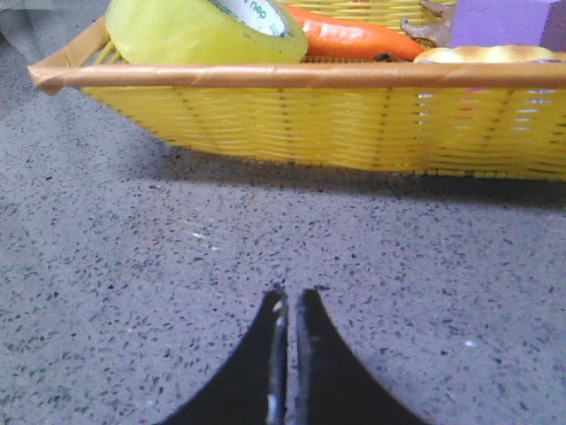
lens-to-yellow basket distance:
183 millimeters
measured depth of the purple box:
251 millimeters
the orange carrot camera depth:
337 millimeters
